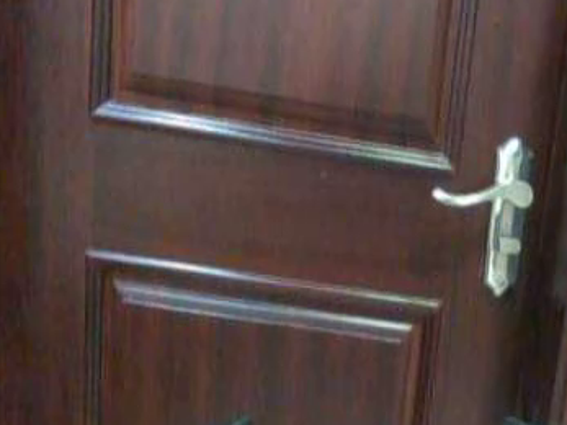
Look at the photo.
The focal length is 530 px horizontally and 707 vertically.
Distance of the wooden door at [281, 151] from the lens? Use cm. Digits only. 66.7
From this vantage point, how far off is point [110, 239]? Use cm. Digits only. 70.5
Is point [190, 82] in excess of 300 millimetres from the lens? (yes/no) Yes.
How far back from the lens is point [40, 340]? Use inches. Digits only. 28.8
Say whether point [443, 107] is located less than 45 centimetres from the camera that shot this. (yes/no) No.
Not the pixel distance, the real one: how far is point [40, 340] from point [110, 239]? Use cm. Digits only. 14.1
